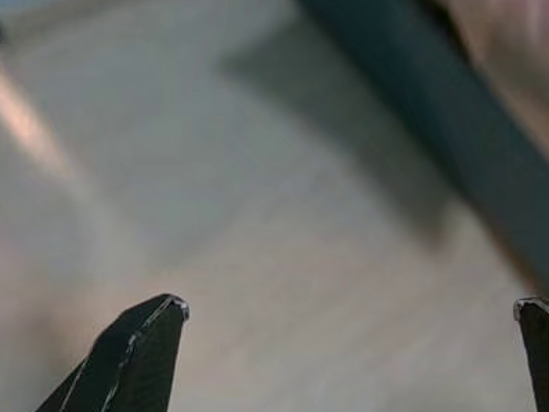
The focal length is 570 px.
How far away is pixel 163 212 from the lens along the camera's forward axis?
80.5 centimetres

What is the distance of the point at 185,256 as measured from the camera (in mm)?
782

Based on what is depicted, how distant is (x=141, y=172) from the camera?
0.82m

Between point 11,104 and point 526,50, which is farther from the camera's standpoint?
point 11,104

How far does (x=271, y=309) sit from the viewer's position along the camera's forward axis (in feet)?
2.49

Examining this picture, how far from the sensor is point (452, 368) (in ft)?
2.43

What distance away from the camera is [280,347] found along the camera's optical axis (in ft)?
2.42

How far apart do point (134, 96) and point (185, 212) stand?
20.2 cm

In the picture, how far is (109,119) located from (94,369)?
813 millimetres

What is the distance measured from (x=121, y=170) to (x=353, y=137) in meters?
0.35

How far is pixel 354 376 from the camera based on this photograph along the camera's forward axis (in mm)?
728

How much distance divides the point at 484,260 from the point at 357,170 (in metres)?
0.23

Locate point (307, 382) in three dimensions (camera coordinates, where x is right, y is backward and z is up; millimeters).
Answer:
(43, -722, -230)

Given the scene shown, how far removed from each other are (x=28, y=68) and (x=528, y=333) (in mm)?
901

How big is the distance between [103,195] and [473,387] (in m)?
0.58

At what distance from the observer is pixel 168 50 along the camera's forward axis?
0.91 m

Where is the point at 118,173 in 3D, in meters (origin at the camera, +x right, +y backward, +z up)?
(-0.220, -0.823, 0.045)

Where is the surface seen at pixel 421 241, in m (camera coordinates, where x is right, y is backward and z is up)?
(0.215, -0.814, -0.052)

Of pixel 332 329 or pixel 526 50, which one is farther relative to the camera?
pixel 332 329

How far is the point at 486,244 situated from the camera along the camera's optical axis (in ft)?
2.70
